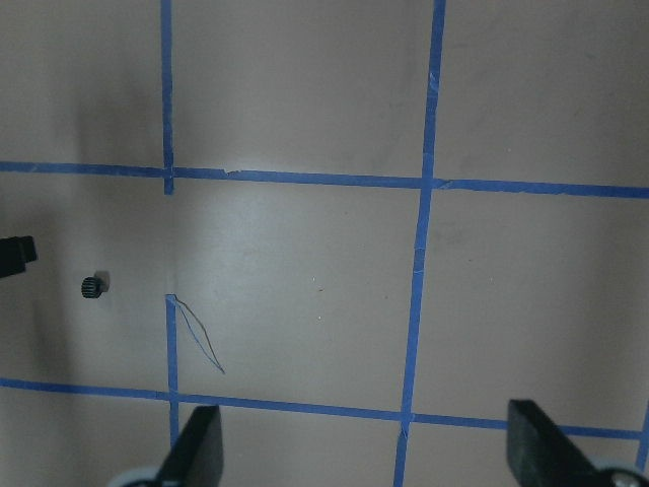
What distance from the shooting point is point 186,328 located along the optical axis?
48.5cm

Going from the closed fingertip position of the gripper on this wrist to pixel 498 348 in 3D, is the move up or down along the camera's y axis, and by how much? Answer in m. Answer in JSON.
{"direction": "down", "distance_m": 0.046}

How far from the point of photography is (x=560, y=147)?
0.418 m

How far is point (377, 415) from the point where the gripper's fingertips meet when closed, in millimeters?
351

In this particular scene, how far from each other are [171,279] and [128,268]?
46 millimetres

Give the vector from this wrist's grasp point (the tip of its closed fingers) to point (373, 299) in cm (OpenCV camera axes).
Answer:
(3.2, -0.1, 30.2)

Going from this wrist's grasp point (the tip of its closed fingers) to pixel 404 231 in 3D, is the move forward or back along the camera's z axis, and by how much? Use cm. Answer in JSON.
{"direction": "forward", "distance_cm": 28.6}

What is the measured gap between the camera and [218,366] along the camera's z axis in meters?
0.490

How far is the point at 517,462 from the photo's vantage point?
0.452ft

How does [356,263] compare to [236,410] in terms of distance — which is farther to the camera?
[236,410]

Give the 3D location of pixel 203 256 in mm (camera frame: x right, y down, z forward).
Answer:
(-127, 16, 467)

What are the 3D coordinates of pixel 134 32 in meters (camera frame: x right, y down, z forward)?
(-0.180, -0.190, 0.429)

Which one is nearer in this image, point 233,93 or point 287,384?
point 233,93

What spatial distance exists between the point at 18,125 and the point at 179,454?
46.4cm

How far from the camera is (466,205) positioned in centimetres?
43.5

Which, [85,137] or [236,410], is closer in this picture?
[85,137]

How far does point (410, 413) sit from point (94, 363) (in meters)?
0.339

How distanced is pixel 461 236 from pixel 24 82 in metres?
0.443

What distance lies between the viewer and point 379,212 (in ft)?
1.456

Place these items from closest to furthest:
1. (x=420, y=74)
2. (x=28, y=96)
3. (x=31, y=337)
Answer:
(x=420, y=74)
(x=28, y=96)
(x=31, y=337)

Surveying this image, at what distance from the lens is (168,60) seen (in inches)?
16.99

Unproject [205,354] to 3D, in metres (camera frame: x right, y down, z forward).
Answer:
(-0.131, 0.119, 0.489)

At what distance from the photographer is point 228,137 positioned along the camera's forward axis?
44.1cm

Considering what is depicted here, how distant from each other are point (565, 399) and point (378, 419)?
0.187 metres

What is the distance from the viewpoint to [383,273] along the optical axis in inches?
17.92

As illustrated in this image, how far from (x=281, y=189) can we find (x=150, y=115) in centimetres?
14.2

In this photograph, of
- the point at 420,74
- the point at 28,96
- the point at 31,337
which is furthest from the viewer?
the point at 31,337
